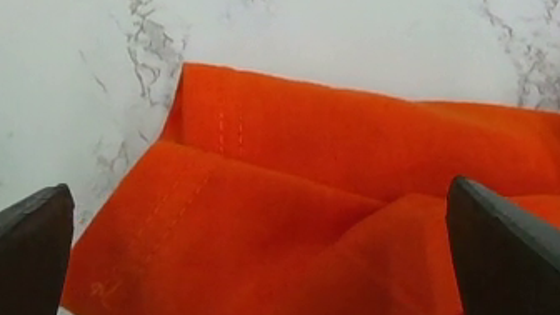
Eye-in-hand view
The straight-line distance between the gripper tips and the orange cloth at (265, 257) is 3.7 cm.
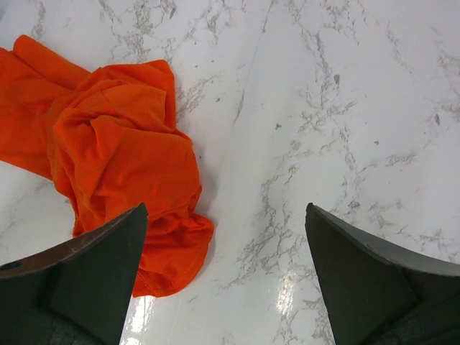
The straight-line distance between the gripper tips and the orange cloth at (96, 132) is 13.8 cm.
